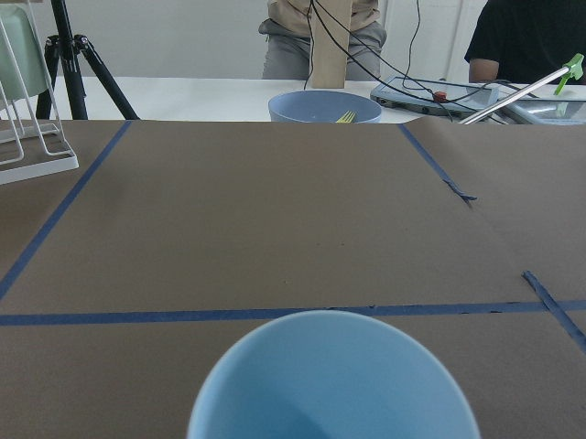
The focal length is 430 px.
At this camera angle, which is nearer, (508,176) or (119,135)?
(508,176)

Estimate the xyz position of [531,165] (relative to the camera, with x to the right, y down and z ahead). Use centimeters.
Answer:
(29.7, -7.0, 53.0)

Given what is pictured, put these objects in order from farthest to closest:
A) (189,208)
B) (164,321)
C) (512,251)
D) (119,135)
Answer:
1. (119,135)
2. (189,208)
3. (512,251)
4. (164,321)

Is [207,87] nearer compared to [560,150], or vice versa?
[560,150]

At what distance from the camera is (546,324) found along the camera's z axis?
0.297 m

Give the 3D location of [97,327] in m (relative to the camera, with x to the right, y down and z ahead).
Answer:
(-0.129, 0.070, 0.280)

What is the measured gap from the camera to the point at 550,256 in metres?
0.366

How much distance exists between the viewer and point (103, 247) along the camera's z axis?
1.163ft

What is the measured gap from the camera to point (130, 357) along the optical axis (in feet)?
0.857

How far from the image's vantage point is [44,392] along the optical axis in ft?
0.780

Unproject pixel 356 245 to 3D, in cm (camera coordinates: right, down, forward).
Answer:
(5.5, 2.1, 37.0)

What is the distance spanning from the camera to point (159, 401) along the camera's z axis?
0.774ft

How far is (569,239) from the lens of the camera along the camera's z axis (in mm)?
391

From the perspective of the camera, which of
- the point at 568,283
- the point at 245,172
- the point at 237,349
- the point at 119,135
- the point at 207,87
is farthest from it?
the point at 207,87

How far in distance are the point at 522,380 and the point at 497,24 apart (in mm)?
1509

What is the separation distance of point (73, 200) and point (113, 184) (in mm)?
44

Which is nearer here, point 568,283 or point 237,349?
point 237,349

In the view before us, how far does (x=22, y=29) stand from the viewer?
43.7cm

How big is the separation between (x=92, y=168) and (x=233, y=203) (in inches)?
7.08

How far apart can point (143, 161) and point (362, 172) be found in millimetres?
256

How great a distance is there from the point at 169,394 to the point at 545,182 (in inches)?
18.19

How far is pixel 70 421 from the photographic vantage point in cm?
22.4

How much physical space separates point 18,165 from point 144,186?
144 mm
